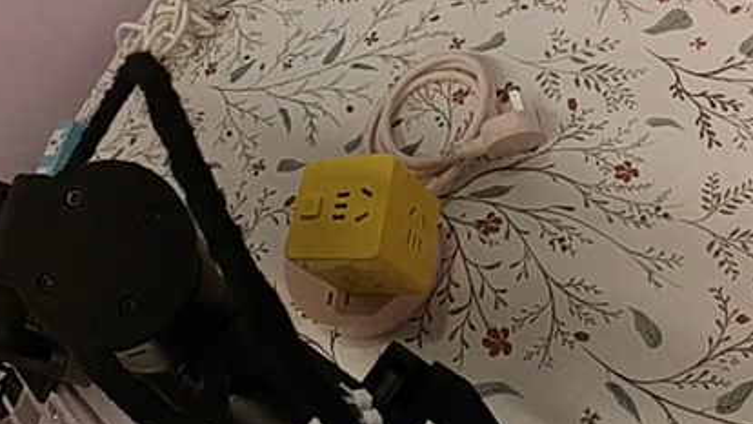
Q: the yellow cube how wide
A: Close to 81 mm.
